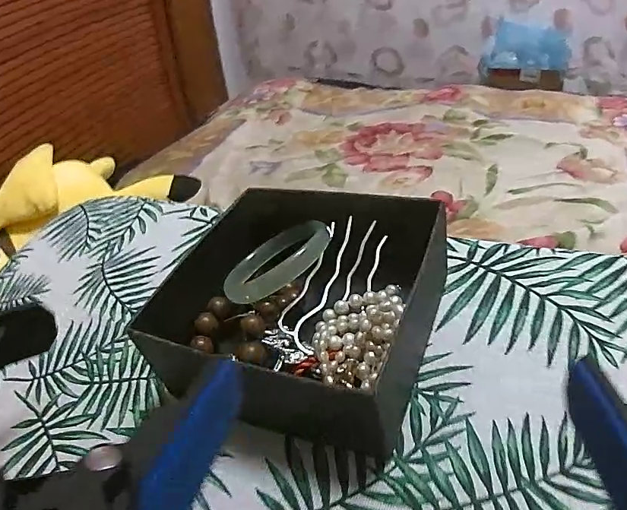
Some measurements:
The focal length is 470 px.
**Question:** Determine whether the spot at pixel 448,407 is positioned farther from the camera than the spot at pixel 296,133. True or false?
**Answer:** False

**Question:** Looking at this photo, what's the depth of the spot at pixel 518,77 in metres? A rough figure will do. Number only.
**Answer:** 1.6

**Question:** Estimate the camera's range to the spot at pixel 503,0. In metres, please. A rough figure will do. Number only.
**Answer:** 1.6

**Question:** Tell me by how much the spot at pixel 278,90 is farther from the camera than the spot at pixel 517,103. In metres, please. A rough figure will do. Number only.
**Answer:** 0.3

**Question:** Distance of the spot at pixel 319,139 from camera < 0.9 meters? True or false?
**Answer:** False

